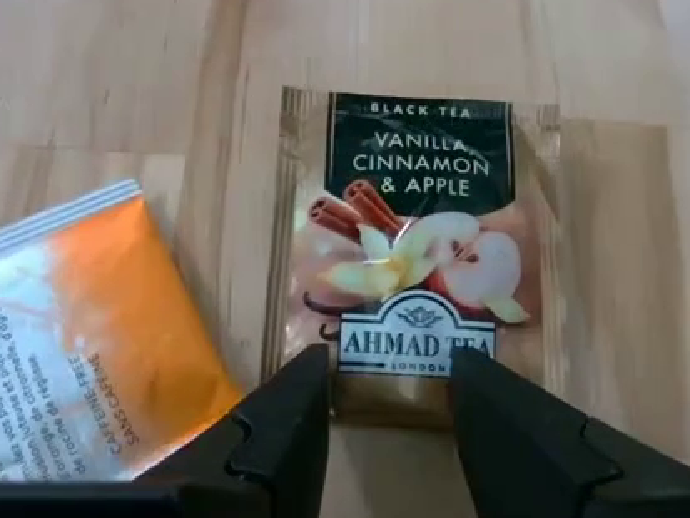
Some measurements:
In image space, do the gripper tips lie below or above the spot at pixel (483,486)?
The gripper tips appear above the spot at pixel (483,486) in the image.
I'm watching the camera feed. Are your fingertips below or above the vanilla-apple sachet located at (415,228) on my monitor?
In the picture, the fingertips are below the vanilla-apple sachet located at (415,228).
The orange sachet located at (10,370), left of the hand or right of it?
Pretty sure it's left.
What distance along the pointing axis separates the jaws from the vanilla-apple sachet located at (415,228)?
19 millimetres ahead.
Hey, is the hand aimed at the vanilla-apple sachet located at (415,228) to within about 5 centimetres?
yes
